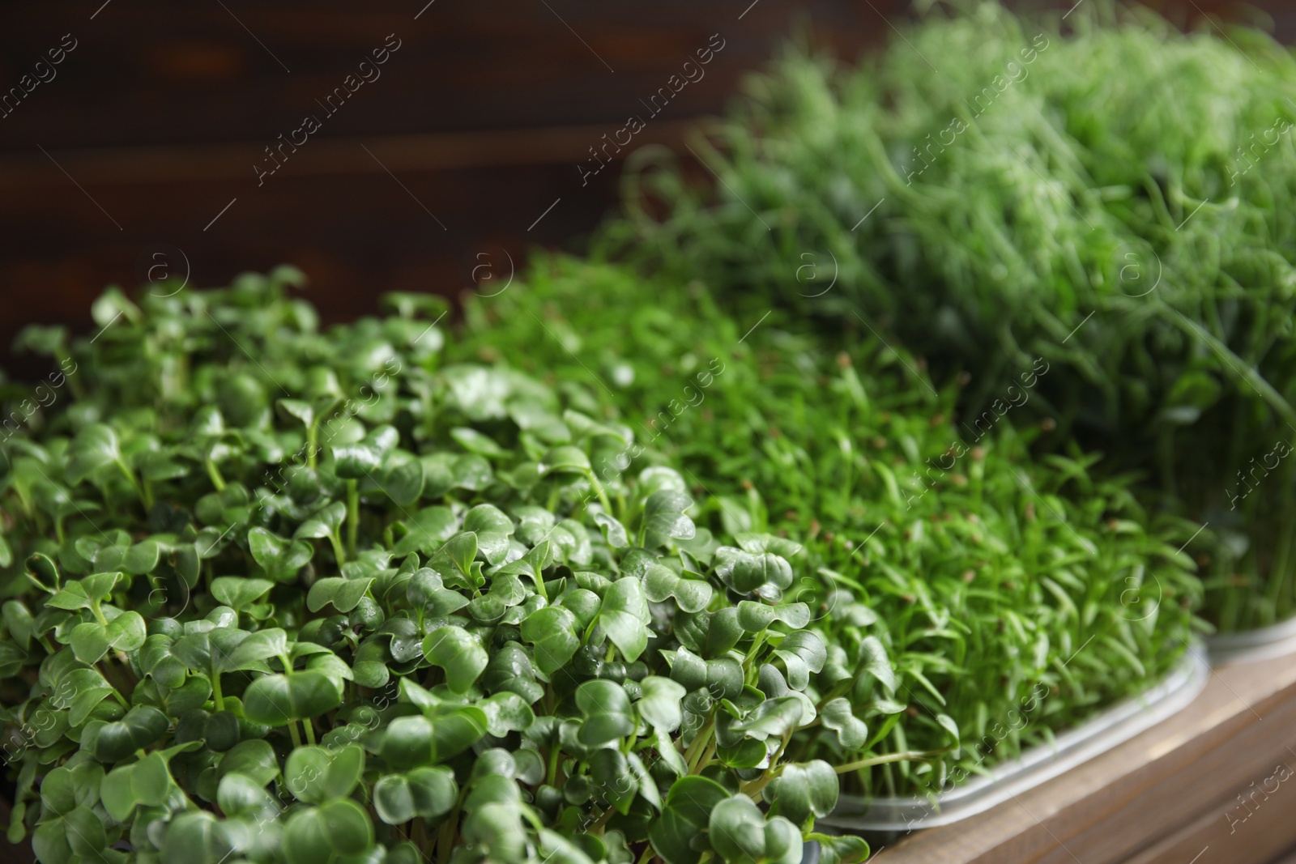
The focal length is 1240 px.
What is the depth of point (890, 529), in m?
0.323
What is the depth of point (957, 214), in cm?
40.3
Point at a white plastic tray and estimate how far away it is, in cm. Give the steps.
Position in the image: (1029, 759)
Edges: (820, 825), (1208, 674)
Apparent span = √((1208 - 820)² + (825 - 674)²) = 416 px
Real span ≈ 10.4 cm
Depth = focal length × real span / apparent span = 1240 × 10.4 / 416 = 31.0 cm
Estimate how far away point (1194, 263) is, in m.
0.361
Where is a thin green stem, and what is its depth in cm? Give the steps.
Position in the image: (353, 516)
Edges: (351, 557), (354, 481)
Apparent span = √((354 - 351)² + (557 - 481)²) = 76 px
Real span ≈ 1.8 cm
Depth = focal length × real span / apparent span = 1240 × 1.8 / 76 = 29.4 cm
